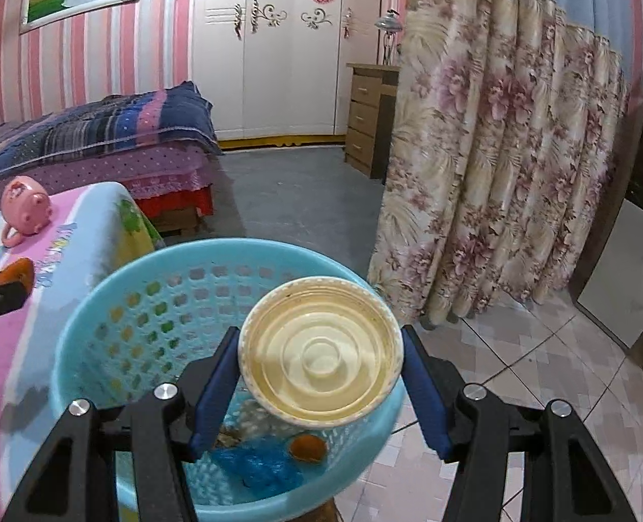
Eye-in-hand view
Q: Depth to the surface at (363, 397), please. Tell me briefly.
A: The surface at (363, 397) sits 10.3 centimeters from the camera.
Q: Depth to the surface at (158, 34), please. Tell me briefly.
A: The surface at (158, 34) sits 201.5 centimeters from the camera.
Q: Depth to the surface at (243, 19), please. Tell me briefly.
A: The surface at (243, 19) sits 180.3 centimeters from the camera.
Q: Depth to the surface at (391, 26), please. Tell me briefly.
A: The surface at (391, 26) sits 160.8 centimeters from the camera.
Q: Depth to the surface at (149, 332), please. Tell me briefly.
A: The surface at (149, 332) sits 27.0 centimeters from the camera.
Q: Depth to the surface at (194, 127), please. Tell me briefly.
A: The surface at (194, 127) sits 96.7 centimeters from the camera.
